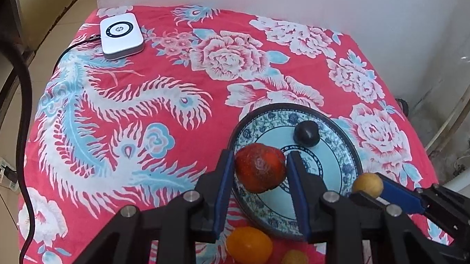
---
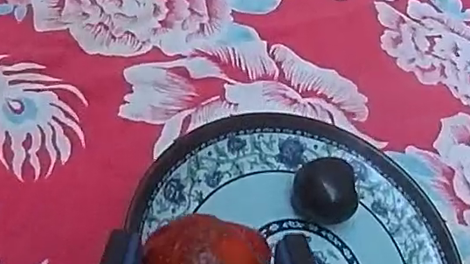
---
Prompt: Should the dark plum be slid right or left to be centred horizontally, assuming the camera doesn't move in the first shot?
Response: left

